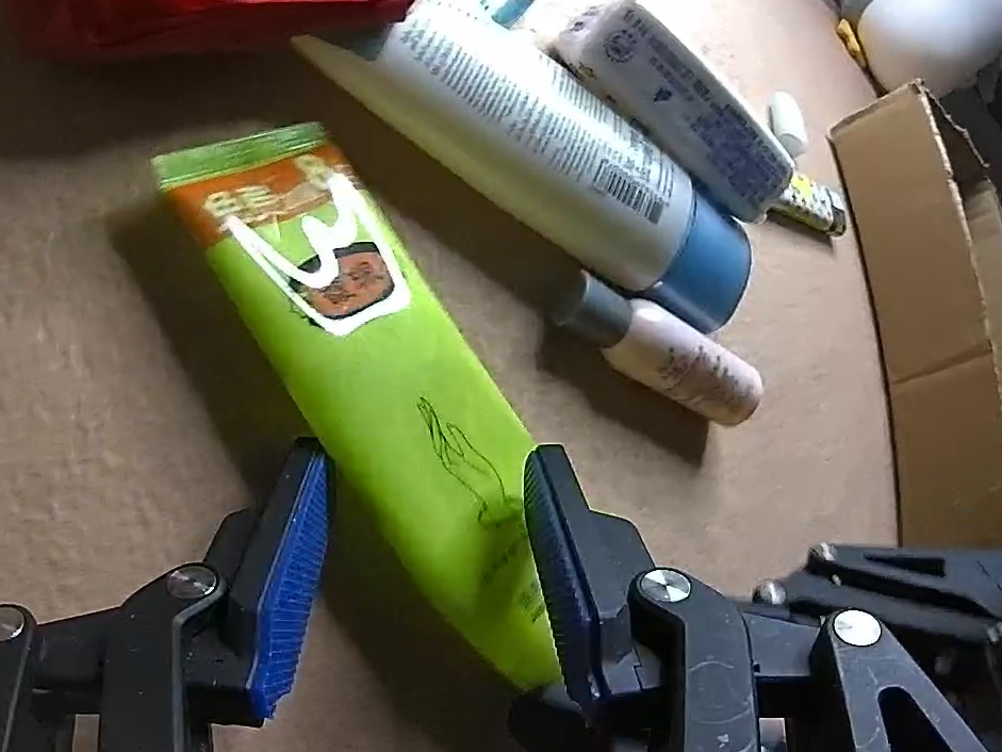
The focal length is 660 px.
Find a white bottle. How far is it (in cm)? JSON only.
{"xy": [643, 340], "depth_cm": 15.5}
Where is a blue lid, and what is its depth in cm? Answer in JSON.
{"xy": [703, 287], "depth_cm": 16.3}
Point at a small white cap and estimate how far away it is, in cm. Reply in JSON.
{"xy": [786, 118], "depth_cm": 26.8}
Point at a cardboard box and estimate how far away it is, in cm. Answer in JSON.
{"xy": [969, 431], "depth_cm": 21.1}
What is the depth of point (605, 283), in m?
0.17
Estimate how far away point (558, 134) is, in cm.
15.1
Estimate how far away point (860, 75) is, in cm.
40.5
